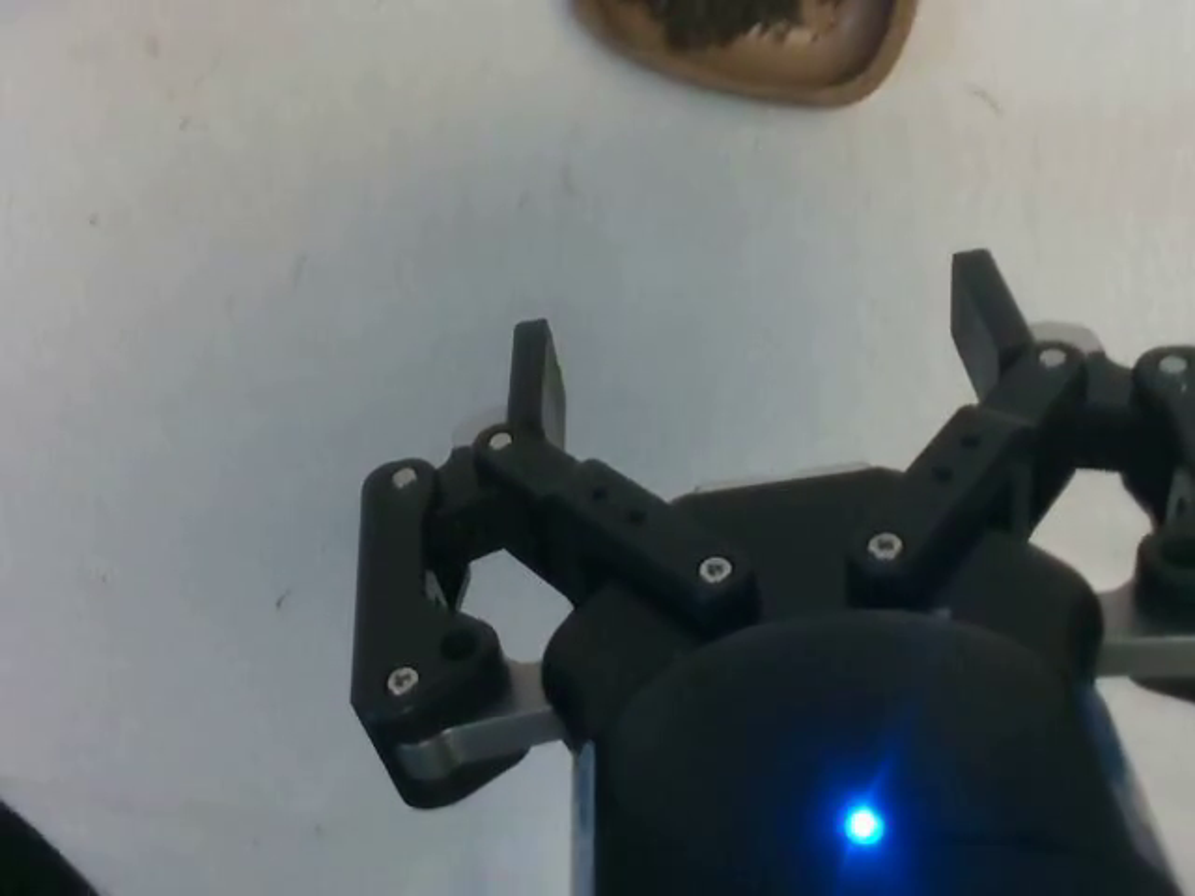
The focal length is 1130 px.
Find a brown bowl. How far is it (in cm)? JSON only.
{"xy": [828, 56], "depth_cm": 34.1}
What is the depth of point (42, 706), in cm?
59.0
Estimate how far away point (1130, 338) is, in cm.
41.5
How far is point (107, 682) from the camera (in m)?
0.573
